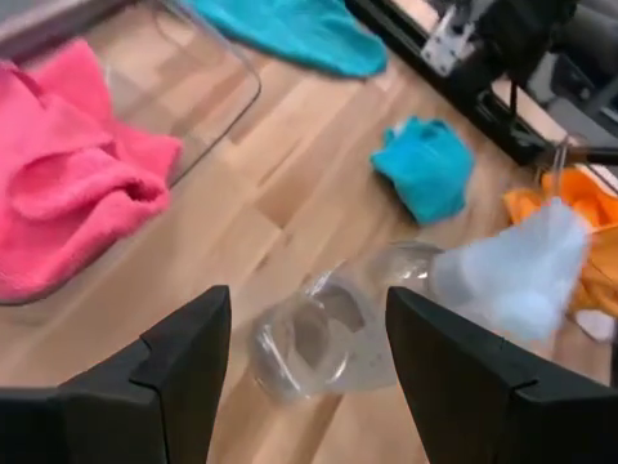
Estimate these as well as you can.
Operator: Judging by the photo, is the pink towel at [34, 181] more to the left or more to the right than the teal towel at [422, 160]?
Robot: Left
Operator: Would you say the pink towel at [34, 181] is closer to the viewer than the teal towel at [422, 160], or farther from the viewer?
Robot: Closer
Operator: Quick check: is the teal towel at [422, 160] more than 8 cm wide?
Robot: Yep
